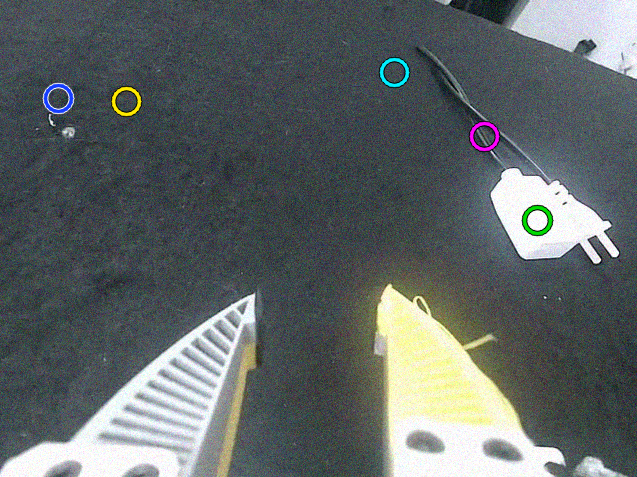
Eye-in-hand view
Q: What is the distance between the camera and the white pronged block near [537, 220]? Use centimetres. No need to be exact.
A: 25
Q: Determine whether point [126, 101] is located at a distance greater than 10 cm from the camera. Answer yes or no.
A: yes
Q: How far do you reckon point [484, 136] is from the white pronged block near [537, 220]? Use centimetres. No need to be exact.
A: 8
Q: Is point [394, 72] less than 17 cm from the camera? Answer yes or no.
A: no
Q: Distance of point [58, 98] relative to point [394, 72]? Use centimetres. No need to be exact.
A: 21
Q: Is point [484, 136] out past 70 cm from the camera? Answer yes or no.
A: no
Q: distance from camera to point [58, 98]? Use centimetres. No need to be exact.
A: 24
